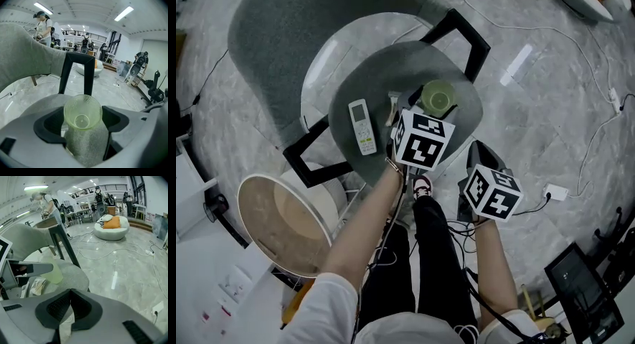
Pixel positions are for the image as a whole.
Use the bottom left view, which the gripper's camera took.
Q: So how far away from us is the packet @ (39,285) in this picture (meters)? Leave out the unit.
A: 0.2
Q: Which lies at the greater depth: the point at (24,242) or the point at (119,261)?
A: point at (119,261)
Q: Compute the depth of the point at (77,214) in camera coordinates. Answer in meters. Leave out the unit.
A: 2.8
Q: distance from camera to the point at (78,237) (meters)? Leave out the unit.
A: 1.6
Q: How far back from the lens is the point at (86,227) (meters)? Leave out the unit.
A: 2.3
